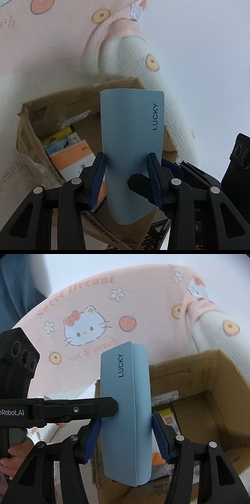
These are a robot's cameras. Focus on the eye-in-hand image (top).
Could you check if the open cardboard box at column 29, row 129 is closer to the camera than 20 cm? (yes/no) yes
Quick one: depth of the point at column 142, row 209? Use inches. Its depth is about 5.3 in.
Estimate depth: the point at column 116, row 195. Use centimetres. The depth is 12.6 cm.
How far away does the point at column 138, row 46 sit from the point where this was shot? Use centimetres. Close to 33.9 cm.
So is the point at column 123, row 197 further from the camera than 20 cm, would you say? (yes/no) no
